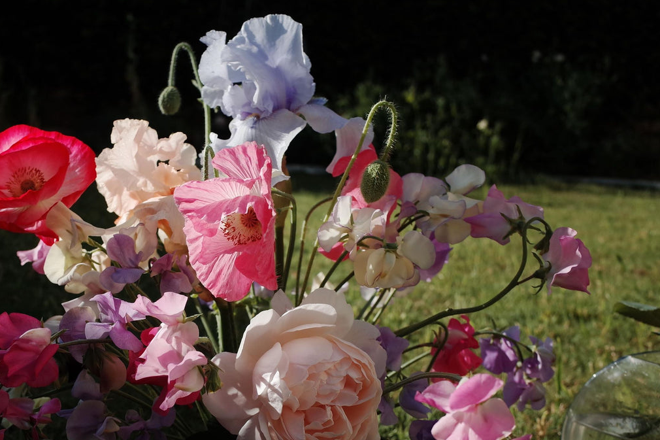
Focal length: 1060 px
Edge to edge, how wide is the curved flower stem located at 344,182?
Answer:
0.4 cm, roughly.
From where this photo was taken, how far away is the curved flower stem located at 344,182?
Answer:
The curved flower stem located at 344,182 sits about 67.0 cm away.
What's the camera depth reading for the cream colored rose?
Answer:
It's about 56.5 cm away.
